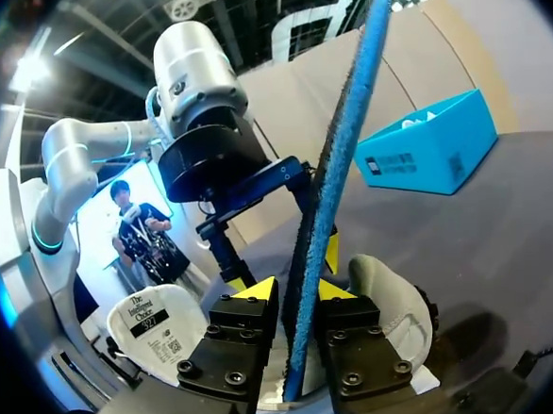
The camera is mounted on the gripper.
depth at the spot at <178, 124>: 0.171 m
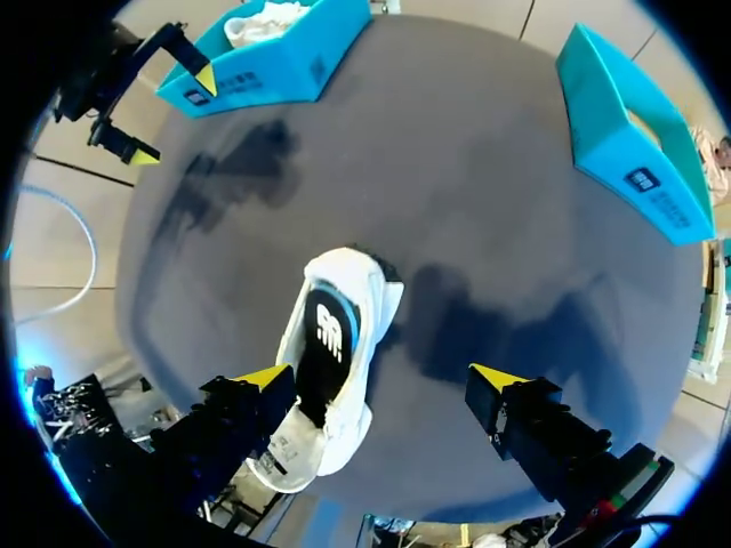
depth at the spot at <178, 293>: 0.319 m
